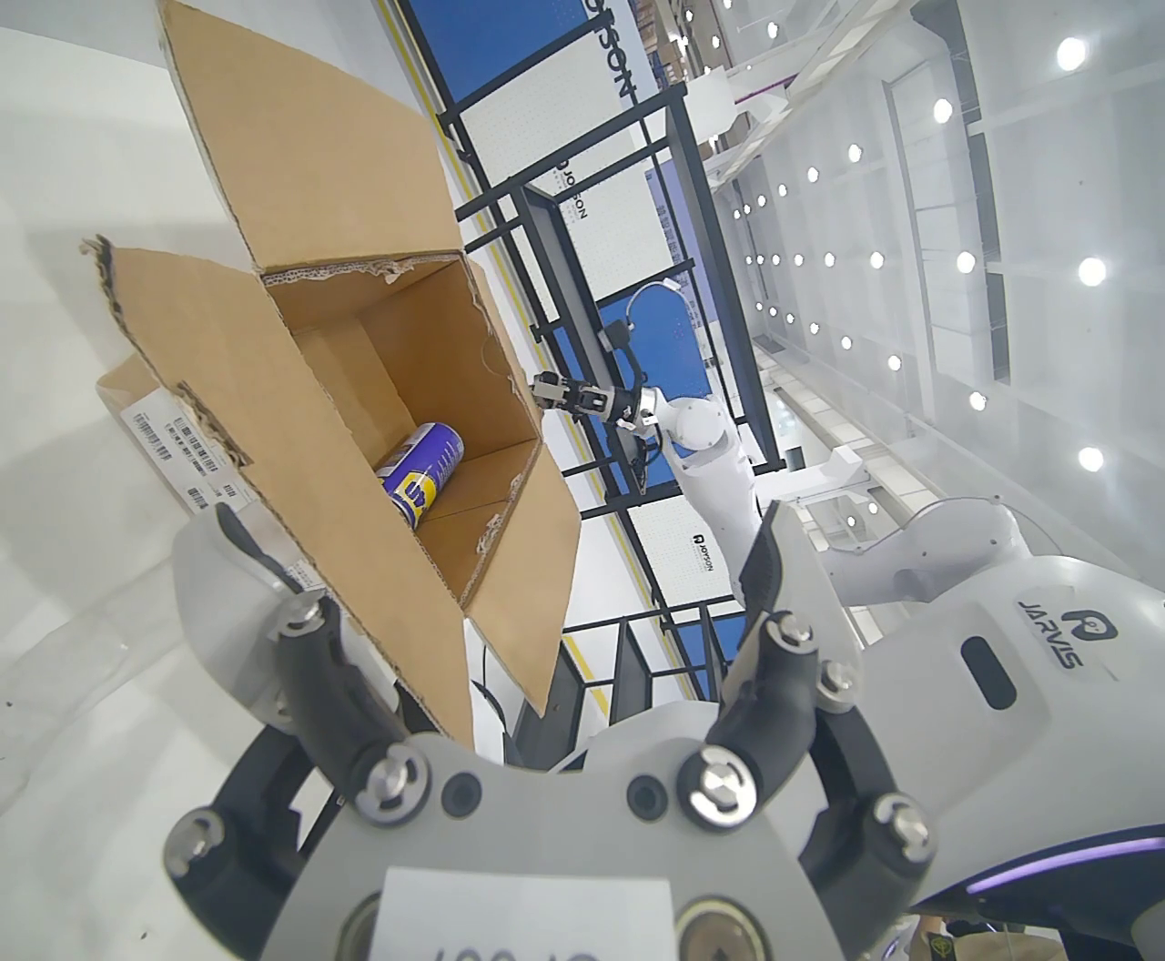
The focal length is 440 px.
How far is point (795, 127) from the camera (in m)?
4.58
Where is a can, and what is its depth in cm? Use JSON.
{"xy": [419, 469], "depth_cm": 44.4}
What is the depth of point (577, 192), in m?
1.17
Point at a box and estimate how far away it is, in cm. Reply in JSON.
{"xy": [361, 328], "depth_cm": 50.8}
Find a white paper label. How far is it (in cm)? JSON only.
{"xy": [187, 459], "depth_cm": 26.9}
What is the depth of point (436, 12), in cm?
237.9
